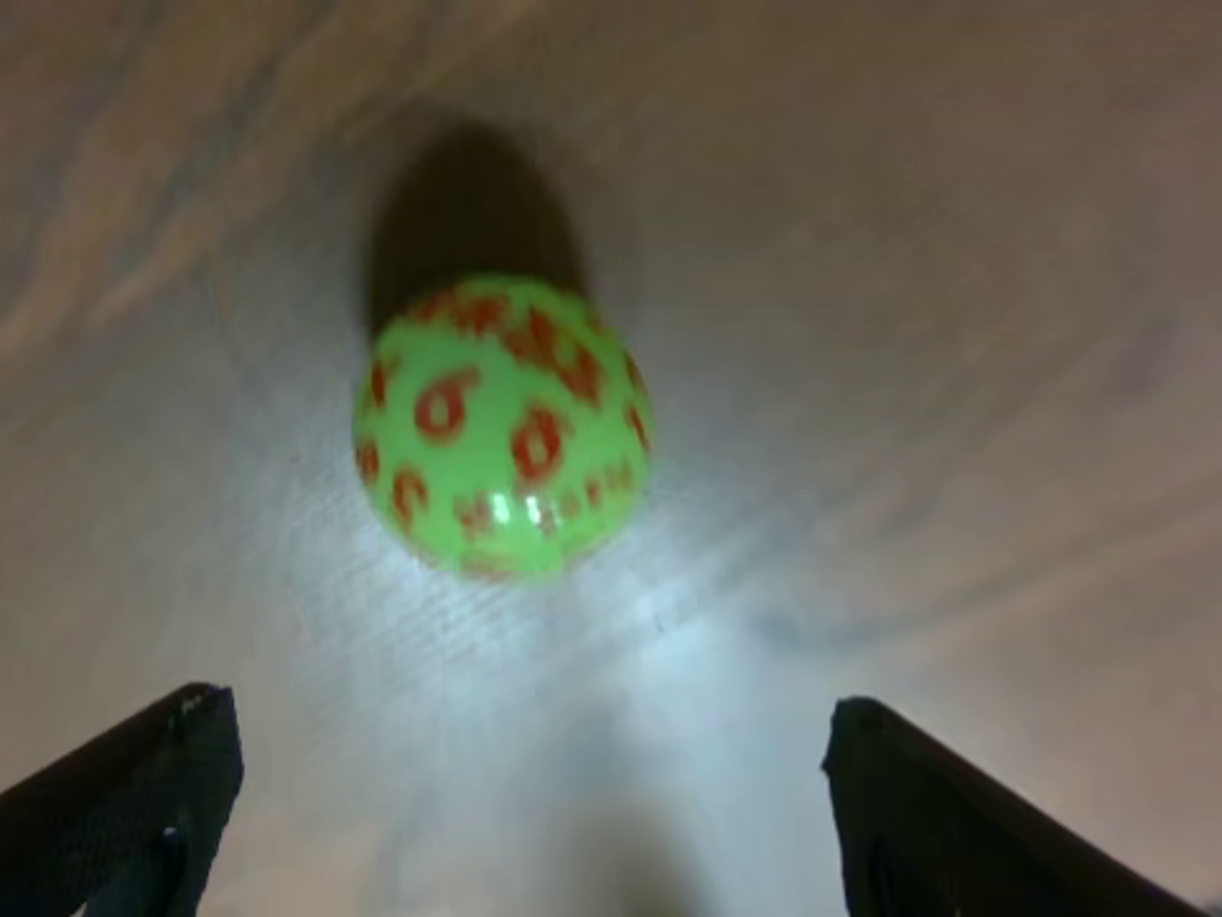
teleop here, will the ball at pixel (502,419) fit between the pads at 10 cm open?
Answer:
Yes.
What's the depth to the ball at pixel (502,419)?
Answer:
Approximately 6.1 in.
